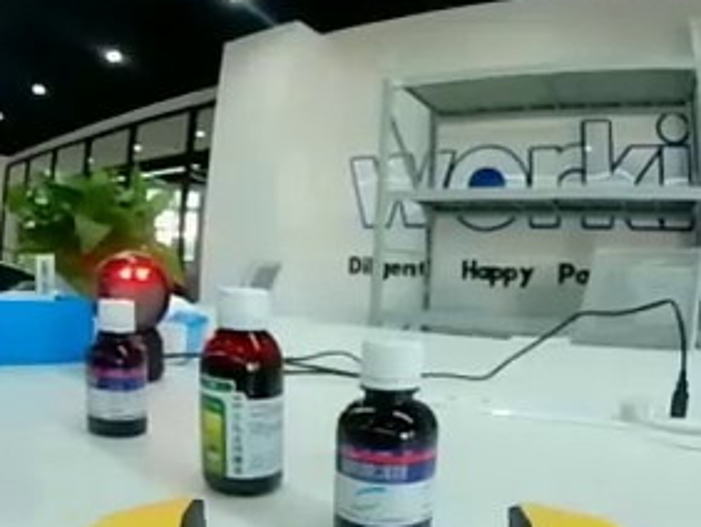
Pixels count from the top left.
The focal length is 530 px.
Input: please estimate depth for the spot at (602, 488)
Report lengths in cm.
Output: 28.0
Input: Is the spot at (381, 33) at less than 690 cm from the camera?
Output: yes
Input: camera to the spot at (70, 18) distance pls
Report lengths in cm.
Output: 349.8
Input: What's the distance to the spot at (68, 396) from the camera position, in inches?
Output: 17.1
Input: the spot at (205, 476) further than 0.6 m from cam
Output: no
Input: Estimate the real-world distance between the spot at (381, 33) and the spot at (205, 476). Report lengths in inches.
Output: 129.7
